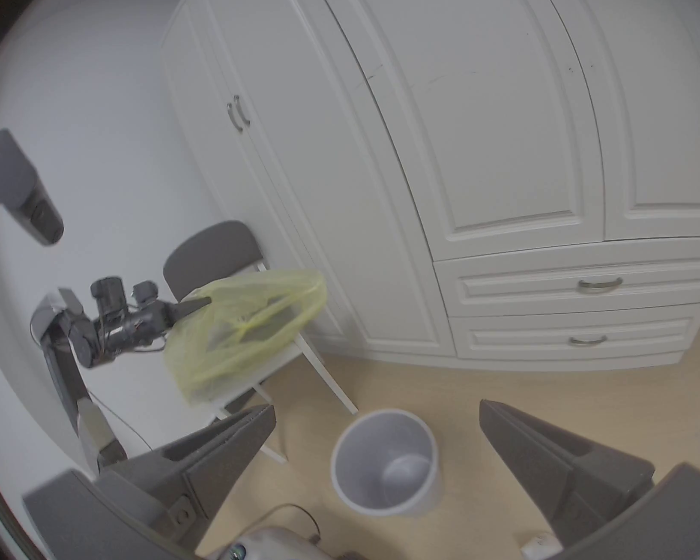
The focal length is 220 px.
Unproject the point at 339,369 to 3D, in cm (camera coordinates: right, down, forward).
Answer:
(-5.6, 42.0, 99.2)

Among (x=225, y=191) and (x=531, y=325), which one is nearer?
(x=531, y=325)

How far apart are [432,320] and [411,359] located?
0.26 metres

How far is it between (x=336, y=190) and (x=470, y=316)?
498 millimetres

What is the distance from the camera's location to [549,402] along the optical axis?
0.43 m

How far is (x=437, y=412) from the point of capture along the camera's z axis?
1.971ft

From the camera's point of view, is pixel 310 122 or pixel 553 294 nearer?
pixel 553 294

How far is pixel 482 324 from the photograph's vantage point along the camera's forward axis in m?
0.55

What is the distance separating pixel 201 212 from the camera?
873 millimetres

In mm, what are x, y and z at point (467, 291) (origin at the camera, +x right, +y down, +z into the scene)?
(300, 28, 519)

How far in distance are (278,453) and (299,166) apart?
0.94m

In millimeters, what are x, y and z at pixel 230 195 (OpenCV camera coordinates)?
(-467, -332, 792)

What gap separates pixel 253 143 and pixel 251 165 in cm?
7.4

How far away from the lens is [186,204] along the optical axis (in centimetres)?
83.3

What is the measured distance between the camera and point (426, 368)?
778 mm

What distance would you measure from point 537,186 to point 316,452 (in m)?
0.98

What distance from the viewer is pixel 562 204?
0.995ft

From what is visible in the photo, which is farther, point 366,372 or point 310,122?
point 366,372

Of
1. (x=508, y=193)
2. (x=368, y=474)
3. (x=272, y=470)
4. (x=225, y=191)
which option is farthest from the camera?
(x=225, y=191)

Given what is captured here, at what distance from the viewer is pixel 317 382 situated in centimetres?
97.3

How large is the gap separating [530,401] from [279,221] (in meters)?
0.98

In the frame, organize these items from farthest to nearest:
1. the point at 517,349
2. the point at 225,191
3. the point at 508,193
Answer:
1. the point at 225,191
2. the point at 517,349
3. the point at 508,193

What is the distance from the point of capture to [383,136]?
428 mm
